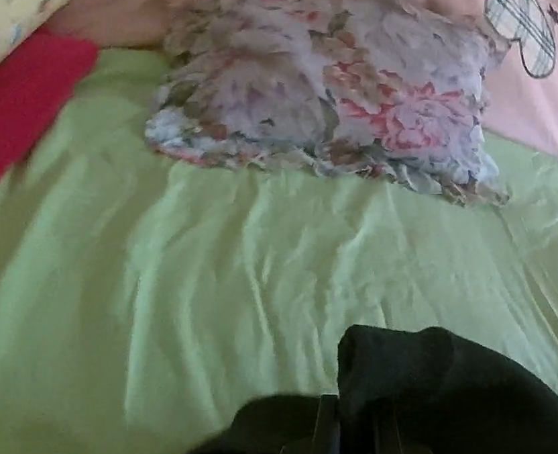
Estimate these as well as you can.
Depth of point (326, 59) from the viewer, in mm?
The camera is 437mm from point (326, 59).
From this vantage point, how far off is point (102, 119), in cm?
Maybe 40.5cm.
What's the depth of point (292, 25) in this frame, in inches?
I'd say 17.0in.
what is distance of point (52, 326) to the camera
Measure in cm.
Its depth is about 21.5cm.
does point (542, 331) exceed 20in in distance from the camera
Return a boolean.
false
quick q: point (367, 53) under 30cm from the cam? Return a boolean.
false
